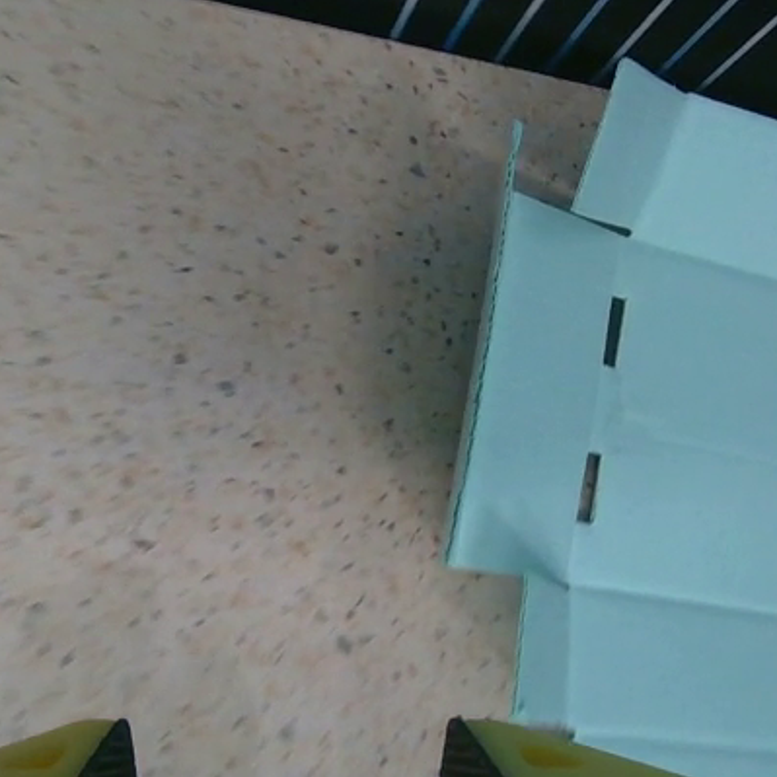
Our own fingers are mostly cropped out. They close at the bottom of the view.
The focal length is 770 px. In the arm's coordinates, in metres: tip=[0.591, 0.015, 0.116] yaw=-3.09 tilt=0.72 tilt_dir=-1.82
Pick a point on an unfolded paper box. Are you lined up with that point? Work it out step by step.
Unfolded paper box: pixel (723, 485)
Going straight down, the gripper lands at: (187, 703)
Gap right in the picture ≈ 0.154 m
Gap up in the picture ≈ 0.057 m
Picture right, in the arm's axes = (cos(yaw), sin(yaw)) = (cos(-3.09), sin(-3.09)) = (-0.999, -0.052)
Picture up, in the arm's axes = (-sin(yaw), cos(yaw)) = (0.052, -0.999)
Move = gap right · picture right + gap up · picture up = 0.154 · (-0.999, -0.052) + 0.057 · (0.052, -0.999) = (-0.151, -0.065) m
New position = tip + move = (0.591, 0.015) + (-0.151, -0.065) = (0.440, -0.050) m
Distance to move = √((-0.151)² + (-0.065)²) = 0.164 m
Lined up (within 0.02 m)? 0.164 ≥ 0.02, so no
